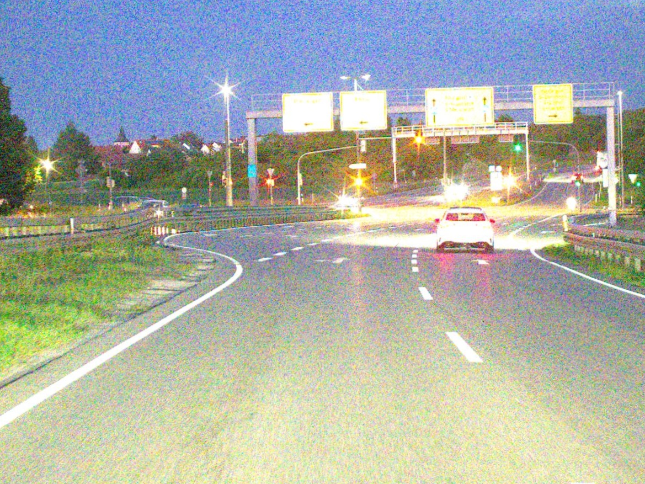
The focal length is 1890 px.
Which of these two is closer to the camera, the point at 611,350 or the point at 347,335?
the point at 611,350

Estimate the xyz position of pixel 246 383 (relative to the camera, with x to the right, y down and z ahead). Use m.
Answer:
(-0.62, 1.15, 15.53)

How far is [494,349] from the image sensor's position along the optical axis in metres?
19.2

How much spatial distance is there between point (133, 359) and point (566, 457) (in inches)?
303

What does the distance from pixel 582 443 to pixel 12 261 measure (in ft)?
70.6

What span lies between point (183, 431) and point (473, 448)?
1.97 metres

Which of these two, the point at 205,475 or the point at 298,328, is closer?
the point at 205,475

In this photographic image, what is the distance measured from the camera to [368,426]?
41.2 ft

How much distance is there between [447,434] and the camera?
12.1 metres

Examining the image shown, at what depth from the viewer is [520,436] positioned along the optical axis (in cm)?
1203

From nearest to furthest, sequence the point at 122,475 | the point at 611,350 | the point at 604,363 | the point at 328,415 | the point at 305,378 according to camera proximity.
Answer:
the point at 122,475, the point at 328,415, the point at 305,378, the point at 604,363, the point at 611,350

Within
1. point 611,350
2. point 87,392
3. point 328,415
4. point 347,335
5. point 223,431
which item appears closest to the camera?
point 223,431

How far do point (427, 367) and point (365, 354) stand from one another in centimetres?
154

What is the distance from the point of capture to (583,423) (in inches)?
499

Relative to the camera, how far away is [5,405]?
14.0m

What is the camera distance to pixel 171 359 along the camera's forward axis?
17889mm

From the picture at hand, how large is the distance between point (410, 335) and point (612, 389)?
615 cm

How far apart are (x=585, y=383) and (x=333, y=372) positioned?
2.31 m

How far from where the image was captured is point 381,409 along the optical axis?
44.7ft

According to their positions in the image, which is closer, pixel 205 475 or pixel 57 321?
pixel 205 475

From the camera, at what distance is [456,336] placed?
67.5 feet

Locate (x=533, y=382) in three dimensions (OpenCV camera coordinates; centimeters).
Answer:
(173, 115, 1550)

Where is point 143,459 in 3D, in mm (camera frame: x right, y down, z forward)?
(-1033, 1249, 10944)
